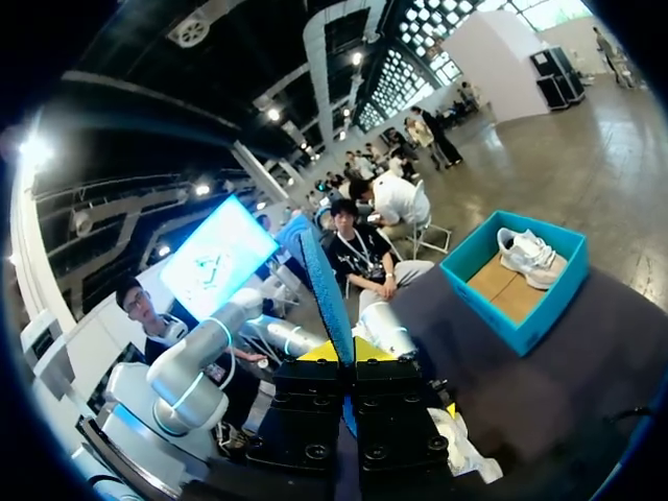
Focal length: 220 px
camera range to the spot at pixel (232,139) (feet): 16.6
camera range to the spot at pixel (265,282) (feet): 15.0
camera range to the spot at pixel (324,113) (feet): 20.7
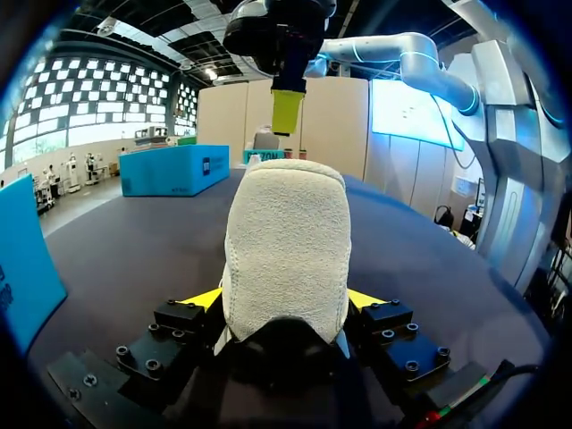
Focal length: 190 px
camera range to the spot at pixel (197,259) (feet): 0.7
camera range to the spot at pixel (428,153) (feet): 6.1
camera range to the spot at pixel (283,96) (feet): 0.4
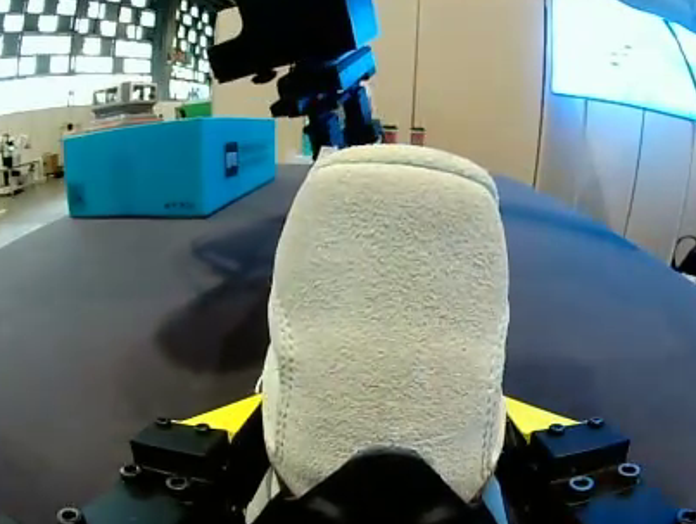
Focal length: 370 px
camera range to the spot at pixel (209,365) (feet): 0.6
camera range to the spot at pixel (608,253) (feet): 1.3
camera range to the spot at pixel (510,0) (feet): 5.5
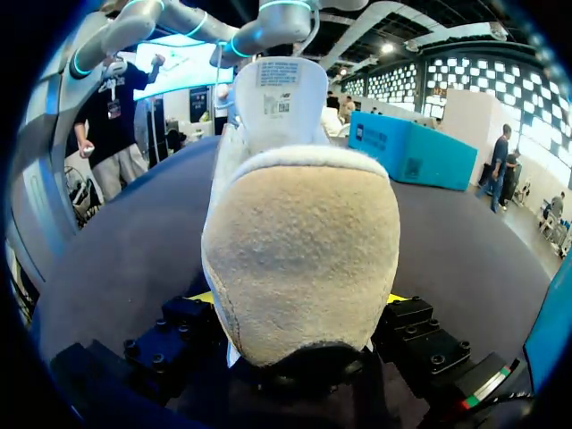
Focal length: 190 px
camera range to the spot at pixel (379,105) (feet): 17.7
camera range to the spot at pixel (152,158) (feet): 5.9
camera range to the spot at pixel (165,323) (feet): 0.2
